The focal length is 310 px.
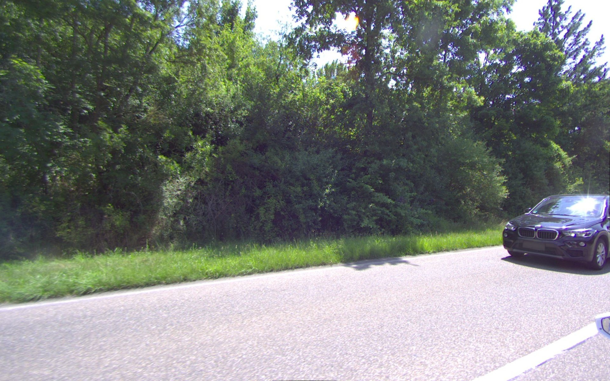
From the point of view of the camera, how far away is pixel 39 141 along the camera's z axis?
8.55 m

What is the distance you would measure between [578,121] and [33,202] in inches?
1493

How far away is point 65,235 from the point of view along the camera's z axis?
7.73 m

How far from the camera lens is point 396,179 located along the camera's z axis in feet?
42.2

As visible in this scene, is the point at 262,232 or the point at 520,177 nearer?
the point at 262,232

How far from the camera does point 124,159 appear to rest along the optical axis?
394 inches

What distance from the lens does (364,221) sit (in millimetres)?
11110

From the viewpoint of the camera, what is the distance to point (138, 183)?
959 cm

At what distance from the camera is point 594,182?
29652 mm

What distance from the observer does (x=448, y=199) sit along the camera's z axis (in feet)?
55.8

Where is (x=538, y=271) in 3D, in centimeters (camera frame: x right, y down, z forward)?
(458, 150, 619)

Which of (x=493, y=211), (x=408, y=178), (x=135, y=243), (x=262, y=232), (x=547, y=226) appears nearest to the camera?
(x=547, y=226)

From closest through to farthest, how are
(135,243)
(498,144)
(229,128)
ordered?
(135,243) → (229,128) → (498,144)

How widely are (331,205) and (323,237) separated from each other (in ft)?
3.76

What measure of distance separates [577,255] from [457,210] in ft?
27.3

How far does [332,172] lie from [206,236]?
5674 millimetres

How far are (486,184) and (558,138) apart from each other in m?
17.1

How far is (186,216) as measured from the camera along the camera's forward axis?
963 cm

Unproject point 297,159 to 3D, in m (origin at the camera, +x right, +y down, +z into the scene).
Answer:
(-0.34, -1.09, 10.55)

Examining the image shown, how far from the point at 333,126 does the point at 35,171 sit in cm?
1141

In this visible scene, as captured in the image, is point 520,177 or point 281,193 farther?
point 520,177

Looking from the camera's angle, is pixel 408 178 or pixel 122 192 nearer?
pixel 122 192

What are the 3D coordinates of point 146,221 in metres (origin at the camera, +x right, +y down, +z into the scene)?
(-4.62, 0.78, 9.01)
